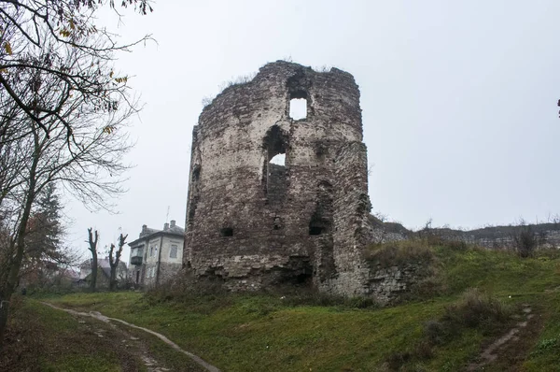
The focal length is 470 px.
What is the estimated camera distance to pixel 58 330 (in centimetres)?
1281

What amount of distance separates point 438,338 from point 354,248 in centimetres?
654

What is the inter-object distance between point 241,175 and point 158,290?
544cm

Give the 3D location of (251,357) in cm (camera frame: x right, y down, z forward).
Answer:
(-59, 355, 975)

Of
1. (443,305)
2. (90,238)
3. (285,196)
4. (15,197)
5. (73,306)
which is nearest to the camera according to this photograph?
(443,305)

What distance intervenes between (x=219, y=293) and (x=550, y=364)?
39.3 ft

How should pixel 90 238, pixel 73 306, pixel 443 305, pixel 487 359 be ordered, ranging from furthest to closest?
1. pixel 90 238
2. pixel 73 306
3. pixel 443 305
4. pixel 487 359

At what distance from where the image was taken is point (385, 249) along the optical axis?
1316cm

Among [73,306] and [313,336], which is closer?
[313,336]

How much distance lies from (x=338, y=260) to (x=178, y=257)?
111ft

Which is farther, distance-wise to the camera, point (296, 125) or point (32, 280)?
point (32, 280)

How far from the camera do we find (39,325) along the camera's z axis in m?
13.1

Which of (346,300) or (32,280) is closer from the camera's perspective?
(346,300)

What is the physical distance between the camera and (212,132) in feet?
65.2

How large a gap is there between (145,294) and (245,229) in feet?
16.7

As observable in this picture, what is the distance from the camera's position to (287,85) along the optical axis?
1916 cm

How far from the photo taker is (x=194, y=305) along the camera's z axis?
15719 mm

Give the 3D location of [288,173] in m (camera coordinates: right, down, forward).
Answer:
(0.33, -0.48, 17.78)

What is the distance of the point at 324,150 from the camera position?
18125 millimetres

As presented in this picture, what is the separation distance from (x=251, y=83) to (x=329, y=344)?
41.7ft

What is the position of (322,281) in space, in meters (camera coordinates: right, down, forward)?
(1.40, 3.16, 15.55)

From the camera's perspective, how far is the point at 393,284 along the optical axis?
485 inches

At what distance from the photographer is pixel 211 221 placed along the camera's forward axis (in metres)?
18.3
